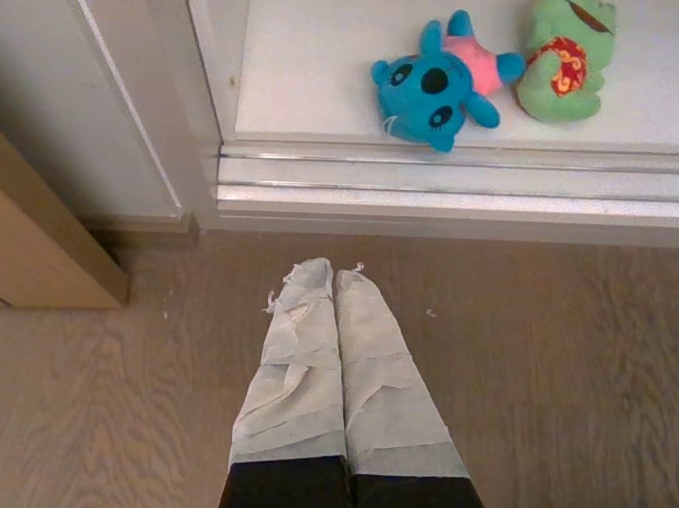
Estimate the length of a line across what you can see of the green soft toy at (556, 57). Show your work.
Actual span ≈ 10.8 cm
Opposite edges: (527, 51), (605, 67)
Span in pixels = √((605 − 527)² + (67 − 51)²) = 80 px
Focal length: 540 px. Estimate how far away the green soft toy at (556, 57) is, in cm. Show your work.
Depth = focal length × actual span / span in pixels = 540 × 10.8 / 80 = 72.9 cm
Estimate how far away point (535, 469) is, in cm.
66.0
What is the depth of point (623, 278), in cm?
73.8
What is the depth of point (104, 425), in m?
0.702
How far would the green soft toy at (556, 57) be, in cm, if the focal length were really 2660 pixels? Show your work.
Depth = focal length × actual span / span in pixels = 2660 × 10.8 / 80 = 359.1 cm
